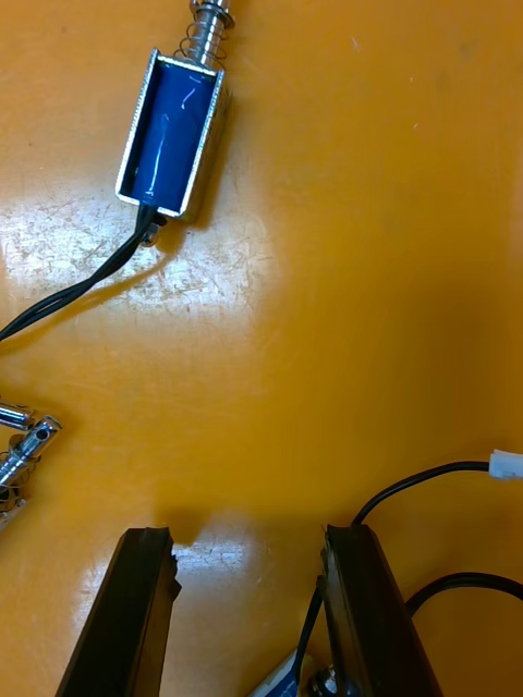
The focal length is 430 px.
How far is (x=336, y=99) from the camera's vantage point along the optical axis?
0.311ft

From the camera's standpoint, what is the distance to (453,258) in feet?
0.321

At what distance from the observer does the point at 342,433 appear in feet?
0.343

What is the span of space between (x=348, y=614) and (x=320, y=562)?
0.036 meters

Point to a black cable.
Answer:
[420, 477]

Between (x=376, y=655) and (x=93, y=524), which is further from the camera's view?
(x=93, y=524)

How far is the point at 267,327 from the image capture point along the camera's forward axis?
0.335ft

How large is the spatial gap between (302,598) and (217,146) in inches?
4.49

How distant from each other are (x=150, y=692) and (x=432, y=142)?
0.401 feet

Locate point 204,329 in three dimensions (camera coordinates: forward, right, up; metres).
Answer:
(0.103, -0.011, 0.002)

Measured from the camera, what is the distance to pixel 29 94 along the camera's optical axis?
9.8 cm

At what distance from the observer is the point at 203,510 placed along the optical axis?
10.9 cm

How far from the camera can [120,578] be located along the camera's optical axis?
83 millimetres

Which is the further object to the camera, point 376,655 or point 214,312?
point 214,312

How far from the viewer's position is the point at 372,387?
0.337 ft

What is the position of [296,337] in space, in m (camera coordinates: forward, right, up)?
(0.102, 0.011, 0.000)

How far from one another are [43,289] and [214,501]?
0.222 feet

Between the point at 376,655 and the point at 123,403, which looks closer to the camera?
the point at 376,655
